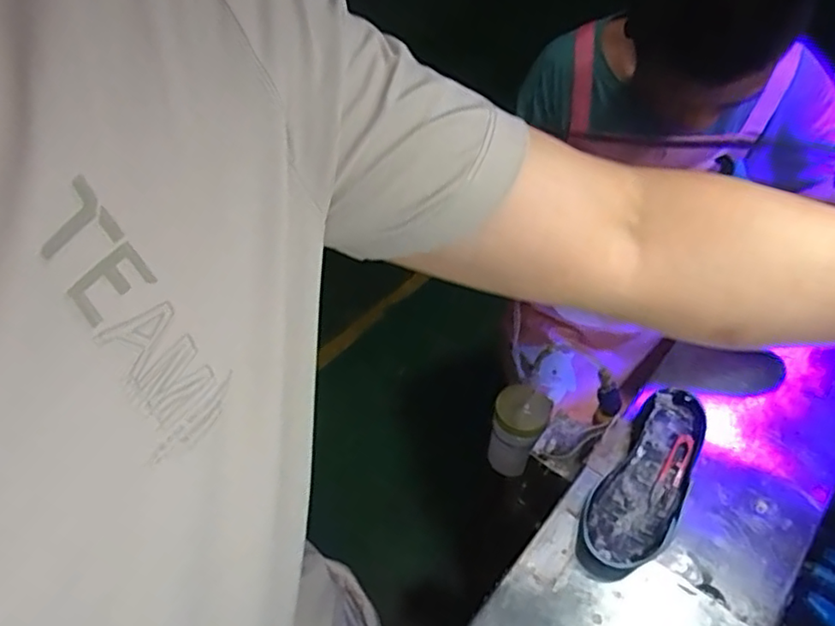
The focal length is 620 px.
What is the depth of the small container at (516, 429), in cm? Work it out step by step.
Opposite edges: (536, 387), (493, 469)
True size ≈ 13.2 cm
Size in the image = √((536 − 493)² + (469 − 387)²) = 93 px
Distance from the camera = focal length × true size / size in the image = 620 × 13.2 / 93 = 88.0 cm
